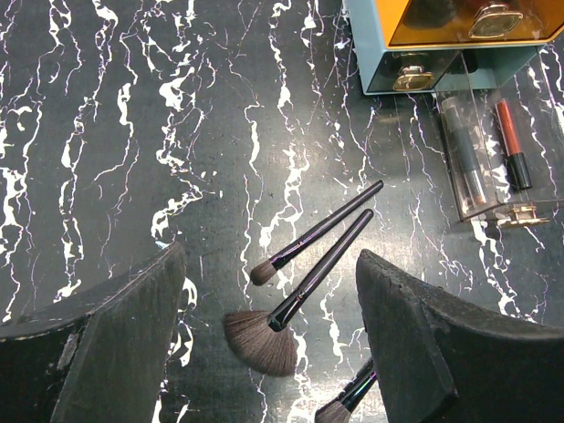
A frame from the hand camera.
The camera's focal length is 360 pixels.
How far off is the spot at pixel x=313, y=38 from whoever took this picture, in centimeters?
42.6

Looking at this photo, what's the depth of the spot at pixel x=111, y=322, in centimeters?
8.4

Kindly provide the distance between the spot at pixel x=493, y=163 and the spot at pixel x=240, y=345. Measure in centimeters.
32.6

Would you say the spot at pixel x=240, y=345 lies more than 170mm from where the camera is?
yes

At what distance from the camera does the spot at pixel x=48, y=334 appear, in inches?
2.4

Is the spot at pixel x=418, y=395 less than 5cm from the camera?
no

